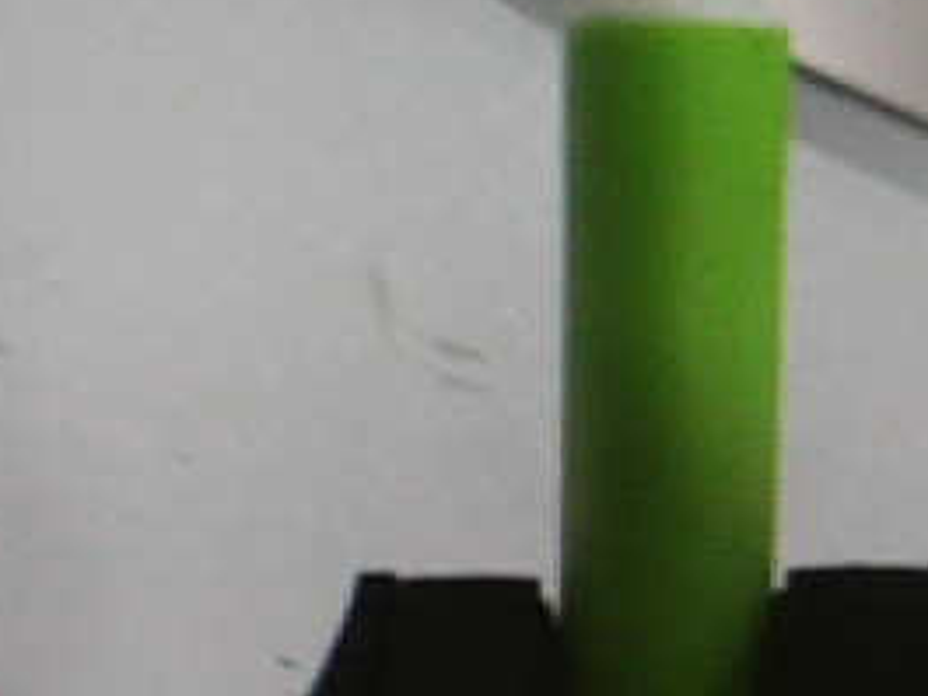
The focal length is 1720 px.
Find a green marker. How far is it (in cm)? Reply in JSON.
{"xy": [674, 159], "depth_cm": 10.3}
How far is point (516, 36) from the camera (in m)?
0.383
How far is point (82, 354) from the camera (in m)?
0.351
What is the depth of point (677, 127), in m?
0.103
